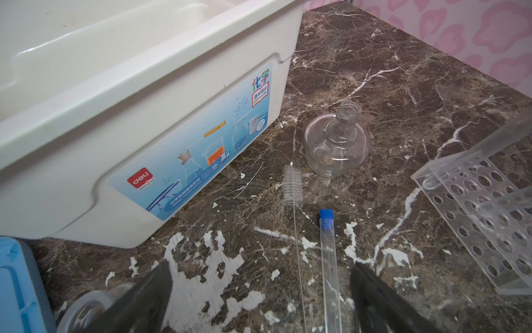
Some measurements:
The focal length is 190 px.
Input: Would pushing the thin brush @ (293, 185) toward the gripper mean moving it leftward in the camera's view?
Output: Yes.
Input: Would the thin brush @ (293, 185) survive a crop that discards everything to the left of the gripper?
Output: Yes.
